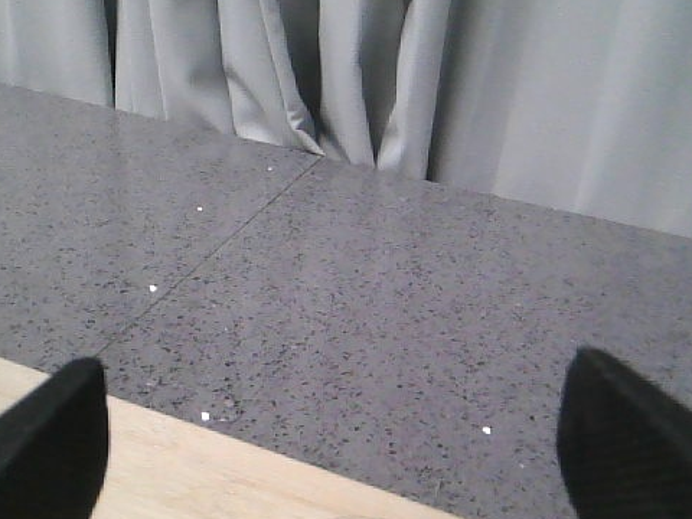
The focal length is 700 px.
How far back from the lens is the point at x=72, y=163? 506 mm
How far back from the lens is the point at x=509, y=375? 341 mm
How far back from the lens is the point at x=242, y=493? 243 mm
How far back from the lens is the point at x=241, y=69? 553 mm
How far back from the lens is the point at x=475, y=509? 270 mm
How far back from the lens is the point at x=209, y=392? 312 mm
